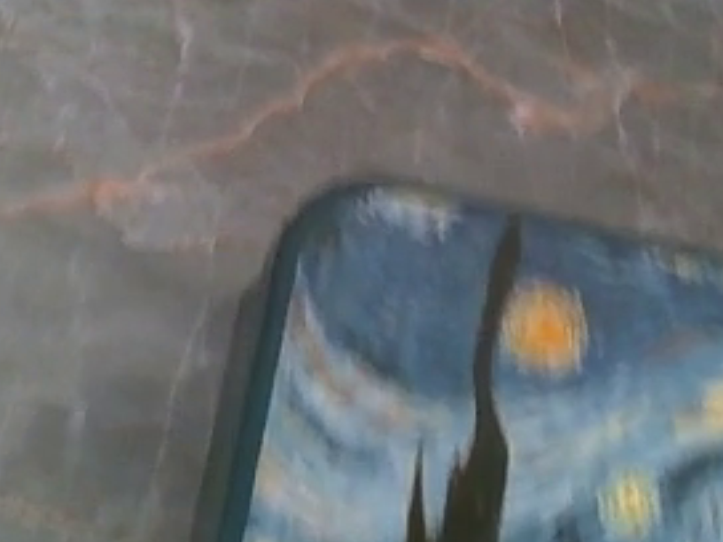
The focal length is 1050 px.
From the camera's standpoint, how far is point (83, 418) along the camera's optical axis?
0.690ft

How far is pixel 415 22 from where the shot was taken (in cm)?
24.0

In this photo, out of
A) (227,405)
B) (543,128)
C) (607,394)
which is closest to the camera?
(607,394)

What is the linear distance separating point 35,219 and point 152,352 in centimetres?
3.7

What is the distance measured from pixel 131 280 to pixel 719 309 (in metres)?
0.116

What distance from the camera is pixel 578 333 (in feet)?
0.512

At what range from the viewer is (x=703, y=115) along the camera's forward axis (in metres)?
0.253

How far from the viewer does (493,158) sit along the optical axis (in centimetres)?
23.9

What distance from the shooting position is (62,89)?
0.717 feet

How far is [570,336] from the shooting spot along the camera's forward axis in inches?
6.13

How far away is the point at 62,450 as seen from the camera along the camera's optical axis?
0.208 meters

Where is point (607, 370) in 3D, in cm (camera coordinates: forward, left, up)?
(15.6, -3.6, -1.4)

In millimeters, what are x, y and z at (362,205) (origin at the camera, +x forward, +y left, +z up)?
(152, 0, 10)

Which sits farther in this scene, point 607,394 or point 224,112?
point 224,112

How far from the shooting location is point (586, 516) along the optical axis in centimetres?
15.2

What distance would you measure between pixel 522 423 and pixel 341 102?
10.4 centimetres

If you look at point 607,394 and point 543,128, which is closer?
point 607,394

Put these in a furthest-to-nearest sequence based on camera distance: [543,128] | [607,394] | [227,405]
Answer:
[543,128], [227,405], [607,394]

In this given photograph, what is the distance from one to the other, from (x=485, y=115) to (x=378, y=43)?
30mm

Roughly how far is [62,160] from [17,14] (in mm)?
34

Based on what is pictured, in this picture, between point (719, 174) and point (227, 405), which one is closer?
point (227, 405)

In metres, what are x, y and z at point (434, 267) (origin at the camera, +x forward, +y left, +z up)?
(0.153, -0.011, 0.001)
